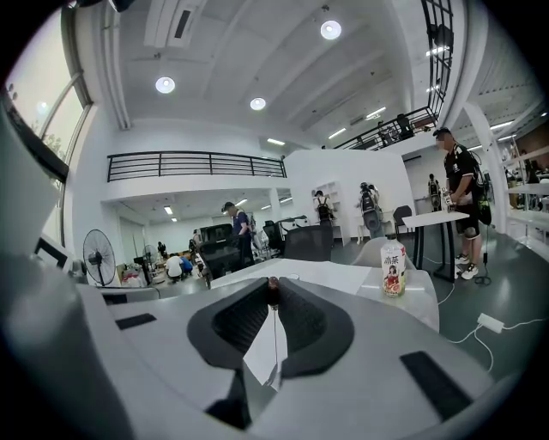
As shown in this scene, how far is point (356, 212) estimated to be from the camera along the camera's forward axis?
3.20 m

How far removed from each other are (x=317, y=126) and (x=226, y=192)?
6.07 m

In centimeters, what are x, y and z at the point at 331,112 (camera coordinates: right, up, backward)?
(271.3, 513.8, -503.3)

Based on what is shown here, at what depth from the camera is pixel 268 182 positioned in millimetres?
4564

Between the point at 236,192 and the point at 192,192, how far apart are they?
142.7 centimetres

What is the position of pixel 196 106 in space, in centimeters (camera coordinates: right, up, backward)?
(-279.6, 388.0, -326.3)

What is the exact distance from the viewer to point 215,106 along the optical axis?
144.70 inches

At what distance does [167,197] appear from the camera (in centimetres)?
335.9

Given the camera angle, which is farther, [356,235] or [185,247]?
[185,247]

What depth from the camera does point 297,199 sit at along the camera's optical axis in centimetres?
468.4

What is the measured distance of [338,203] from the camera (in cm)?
350.6

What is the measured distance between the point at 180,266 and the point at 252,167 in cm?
419.0

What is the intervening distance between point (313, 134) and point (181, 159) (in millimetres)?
6950

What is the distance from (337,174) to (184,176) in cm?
427.1

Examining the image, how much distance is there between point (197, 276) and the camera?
11.299ft

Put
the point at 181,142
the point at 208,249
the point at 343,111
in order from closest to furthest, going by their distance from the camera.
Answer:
the point at 208,249 → the point at 181,142 → the point at 343,111

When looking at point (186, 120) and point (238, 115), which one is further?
point (238, 115)

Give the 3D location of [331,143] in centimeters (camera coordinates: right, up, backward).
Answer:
(332.1, 438.6, -682.0)

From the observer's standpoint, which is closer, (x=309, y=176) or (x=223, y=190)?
(x=223, y=190)

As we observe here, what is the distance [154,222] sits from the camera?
15.860ft

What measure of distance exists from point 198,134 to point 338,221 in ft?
17.27

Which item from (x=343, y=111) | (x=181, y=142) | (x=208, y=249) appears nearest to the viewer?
(x=208, y=249)

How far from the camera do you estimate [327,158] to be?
3.61 m
